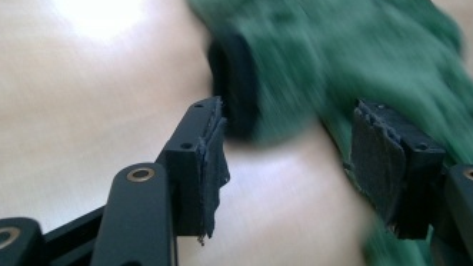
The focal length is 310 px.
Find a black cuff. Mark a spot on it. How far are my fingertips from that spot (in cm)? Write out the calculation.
Where the fingertips would meet: at (283, 138), depth ~ 11.4 cm
Black cuff: at (236, 85), depth ~ 13.4 cm
Forward = object depth - fingertip depth = 13.4 - 11.4 = 2.0 cm
Right of the fingertips ~ -1.9 cm
Down from the fingertips ~ -2.1 cm
Total distance = sqrt(forward**2 + right**2 + down**2) = sqrt(2.0**2 + (-1.9)**2 + (-2.1)**2) = 3.5 cm
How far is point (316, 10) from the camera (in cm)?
19.5
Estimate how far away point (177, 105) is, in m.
0.14
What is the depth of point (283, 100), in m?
0.15
